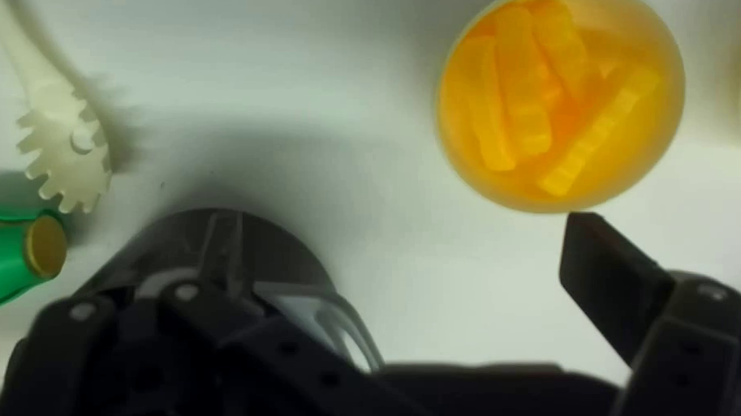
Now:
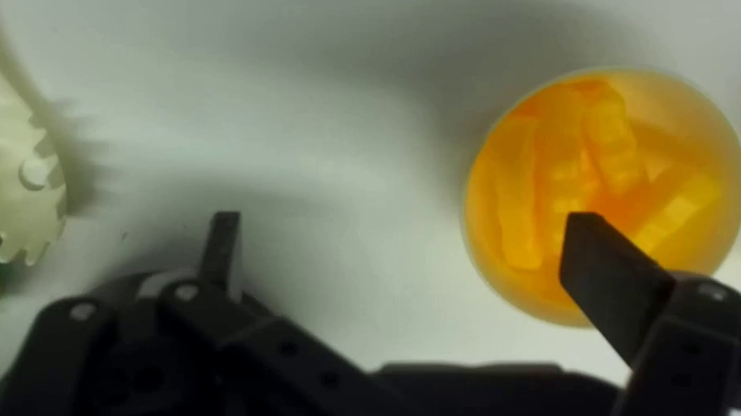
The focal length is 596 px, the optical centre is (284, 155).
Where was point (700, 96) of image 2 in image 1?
[628, 0]
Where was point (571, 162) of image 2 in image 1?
[529, 72]
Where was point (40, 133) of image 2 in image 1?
[82, 103]
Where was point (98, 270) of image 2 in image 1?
[144, 216]
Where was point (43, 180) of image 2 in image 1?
[89, 143]
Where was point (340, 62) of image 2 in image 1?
[325, 13]
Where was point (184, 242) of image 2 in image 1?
[212, 186]
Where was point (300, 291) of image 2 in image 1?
[316, 217]
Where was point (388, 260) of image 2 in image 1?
[388, 182]
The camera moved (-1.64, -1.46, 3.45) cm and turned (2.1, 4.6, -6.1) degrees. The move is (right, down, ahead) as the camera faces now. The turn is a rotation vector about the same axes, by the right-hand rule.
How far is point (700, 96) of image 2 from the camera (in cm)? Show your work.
In image 1: (628, 0)
Lens distortion: small
Without the rotation = (628, 0) rotated by (-2.1, -4.6, 6.1) degrees = (577, 62)
Shift in x = 577 − 700 = -123 px
Pixels from centre = 577 − 284 = 293 px
Depth = (focal length × move right − pixels from centre × move ahead) ÷ shift = (596 × (-1.64) − 293 × 3.45) ÷ (-123) = (-977.44 − 1010.85) ÷ (-123) = -1988.29 ÷ (-123) = 16.2 cm
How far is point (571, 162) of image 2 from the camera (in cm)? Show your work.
In image 1: (529, 72)
Lens distortion: small
Without the rotation = (529, 72) rotated by (-2.1, -4.6, 6.1) degrees = (480, 119)
Shift in x = 480 − 571 = -91 px
Pixels from centre = 480 − 284 = 196 px
Depth = (focal length × move right − pixels from centre × move ahead) ÷ shift = (596 × (-1.64) − 196 × 3.45) ÷ (-91) = (-977.44 − 676.2) ÷ (-91) = -1653.64 ÷ (-91) = 18.2 cm
